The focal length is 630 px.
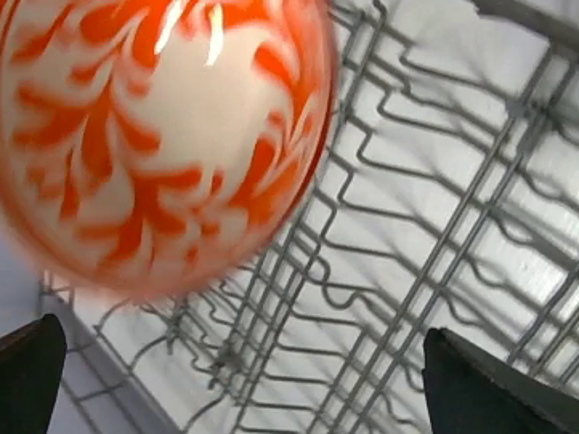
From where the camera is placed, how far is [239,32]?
187 millimetres

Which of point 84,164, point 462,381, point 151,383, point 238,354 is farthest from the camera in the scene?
point 151,383

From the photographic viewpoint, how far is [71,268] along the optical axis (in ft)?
0.58

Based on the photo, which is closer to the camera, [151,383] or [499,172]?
[499,172]

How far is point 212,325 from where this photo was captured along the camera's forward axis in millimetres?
539

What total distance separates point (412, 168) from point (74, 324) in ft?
1.59

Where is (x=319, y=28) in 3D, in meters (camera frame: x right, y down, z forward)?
(0.008, -0.050, 0.170)

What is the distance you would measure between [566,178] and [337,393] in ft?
0.72

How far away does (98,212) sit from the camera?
18.8 centimetres

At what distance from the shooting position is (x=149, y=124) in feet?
0.64

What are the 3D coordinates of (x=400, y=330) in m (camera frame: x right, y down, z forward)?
(0.072, 0.074, 0.406)

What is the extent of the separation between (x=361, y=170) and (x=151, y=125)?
23.4cm

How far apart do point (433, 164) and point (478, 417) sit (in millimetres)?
281

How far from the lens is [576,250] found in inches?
12.82

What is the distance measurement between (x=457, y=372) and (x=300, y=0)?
105 millimetres

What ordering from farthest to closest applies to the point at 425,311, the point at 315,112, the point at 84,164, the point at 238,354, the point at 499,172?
the point at 238,354 > the point at 425,311 > the point at 499,172 > the point at 84,164 > the point at 315,112

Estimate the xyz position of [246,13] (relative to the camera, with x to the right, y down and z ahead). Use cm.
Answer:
(-1.3, -5.8, 18.5)

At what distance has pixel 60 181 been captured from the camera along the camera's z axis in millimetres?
190

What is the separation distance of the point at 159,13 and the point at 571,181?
22.8 centimetres

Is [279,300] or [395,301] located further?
[279,300]

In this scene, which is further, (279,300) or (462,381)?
(279,300)

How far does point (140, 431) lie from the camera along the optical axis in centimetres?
63.9

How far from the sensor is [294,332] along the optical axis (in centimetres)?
47.3
